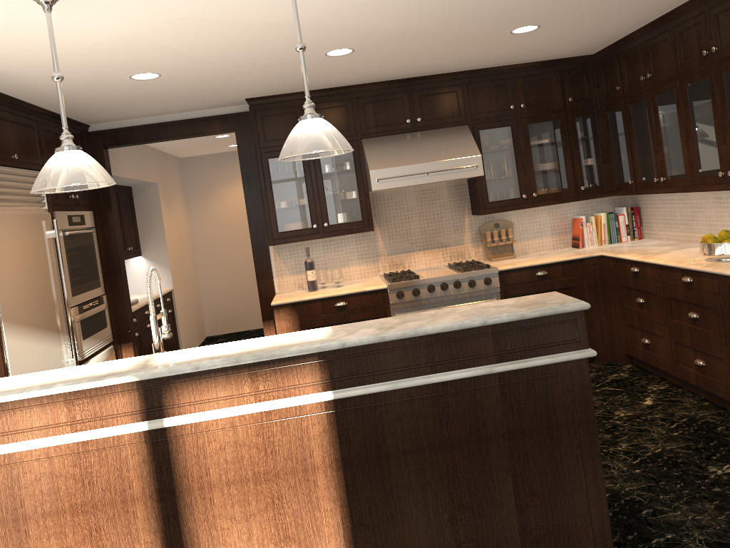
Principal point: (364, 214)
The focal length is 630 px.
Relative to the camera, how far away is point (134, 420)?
2.30m

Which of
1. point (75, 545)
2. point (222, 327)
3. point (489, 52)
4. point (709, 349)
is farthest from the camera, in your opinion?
point (222, 327)

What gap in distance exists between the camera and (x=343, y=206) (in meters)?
5.37

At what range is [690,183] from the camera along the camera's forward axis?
4385 millimetres

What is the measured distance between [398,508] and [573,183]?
12.5 feet

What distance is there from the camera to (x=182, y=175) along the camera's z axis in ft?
29.5

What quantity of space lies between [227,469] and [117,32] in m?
2.13

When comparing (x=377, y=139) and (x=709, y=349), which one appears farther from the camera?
(x=377, y=139)

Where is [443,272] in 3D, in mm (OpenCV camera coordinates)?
(663, 492, 5299)

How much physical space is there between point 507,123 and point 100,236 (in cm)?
364

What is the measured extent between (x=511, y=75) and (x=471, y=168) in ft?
3.19

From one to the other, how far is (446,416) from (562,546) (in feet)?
2.26

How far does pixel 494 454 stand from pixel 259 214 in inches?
142

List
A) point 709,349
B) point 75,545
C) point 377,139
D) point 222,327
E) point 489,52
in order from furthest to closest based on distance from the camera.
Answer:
point 222,327, point 377,139, point 489,52, point 709,349, point 75,545

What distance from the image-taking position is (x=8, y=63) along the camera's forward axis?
11.1 ft

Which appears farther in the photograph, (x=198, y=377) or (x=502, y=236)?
(x=502, y=236)

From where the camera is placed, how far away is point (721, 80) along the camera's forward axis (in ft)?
12.8

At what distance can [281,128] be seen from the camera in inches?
210

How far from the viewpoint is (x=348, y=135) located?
17.6 ft

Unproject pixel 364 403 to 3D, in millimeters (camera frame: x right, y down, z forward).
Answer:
(-1, 708, 2361)

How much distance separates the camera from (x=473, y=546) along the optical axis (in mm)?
2406

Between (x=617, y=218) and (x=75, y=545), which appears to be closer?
(x=75, y=545)

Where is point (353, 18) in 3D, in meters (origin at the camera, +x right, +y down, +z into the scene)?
(-0.06, -1.07, 3.44)
